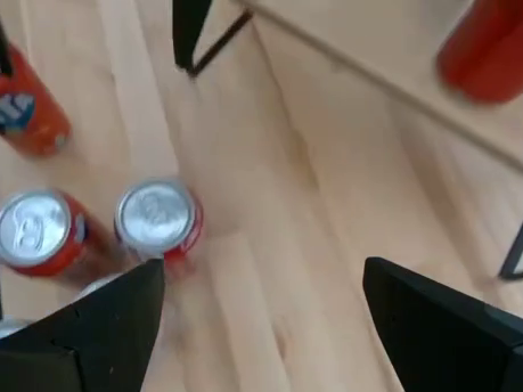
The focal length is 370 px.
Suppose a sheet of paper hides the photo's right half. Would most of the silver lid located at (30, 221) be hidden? No.
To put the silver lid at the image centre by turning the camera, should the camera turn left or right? Left.
